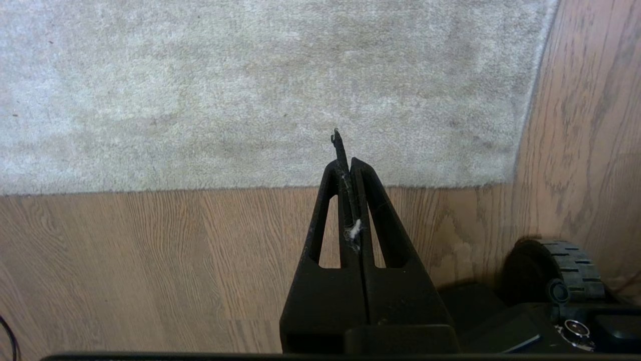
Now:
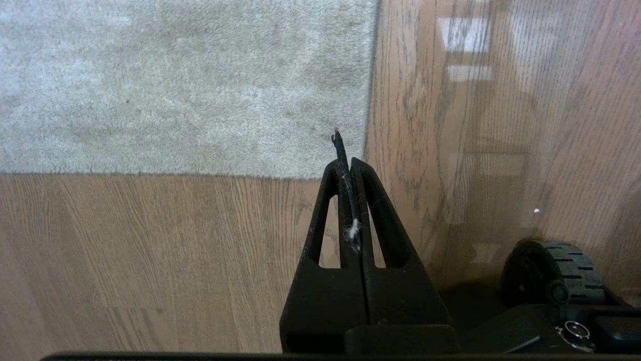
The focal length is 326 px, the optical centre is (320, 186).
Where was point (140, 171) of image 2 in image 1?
[286, 185]
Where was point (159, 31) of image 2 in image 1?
[328, 45]
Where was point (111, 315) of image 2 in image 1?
[233, 327]
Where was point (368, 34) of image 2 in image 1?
[542, 41]
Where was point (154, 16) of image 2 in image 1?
[325, 30]
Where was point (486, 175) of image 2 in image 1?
[637, 177]
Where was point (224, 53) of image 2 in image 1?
[391, 64]
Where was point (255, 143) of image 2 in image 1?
[413, 153]
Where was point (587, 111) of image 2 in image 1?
out of view
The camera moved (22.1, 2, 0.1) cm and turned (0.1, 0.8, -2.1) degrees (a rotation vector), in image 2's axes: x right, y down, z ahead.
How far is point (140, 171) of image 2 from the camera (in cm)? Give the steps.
Match in image 1: (286, 185)
Lens distortion: small
With the camera's turn undone = (286, 185) rotated by (-0.1, -0.8, 2.1) degrees = (281, 184)
Parallax in x = 281 - 140 = 141 px
Pixels from centre = 281 - 320 = -39 px
Depth = (focal length * move right - pixels from centre * move ahead) / parallax = (326 * 22.1 - (-39) * 0.1) / 141 = (7204.6 - (-3.9)) / 141 = 7208.5 / 141 = 51.1 cm
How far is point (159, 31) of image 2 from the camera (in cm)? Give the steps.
Match in image 1: (328, 45)
Lens distortion: small
With the camera's turn undone = (328, 45) rotated by (-0.1, -0.8, 2.1) degrees = (329, 46)
Parallax in x = 329 - 159 = 170 px
Pixels from centre = 329 - 320 = 9 px
Depth = (focal length * move right - pixels from centre * move ahead) / parallax = (326 * 22.1 - 9 * 0.1) / 170 = (7204.6 - 0.9) / 170 = 7203.7 / 170 = 42.4 cm
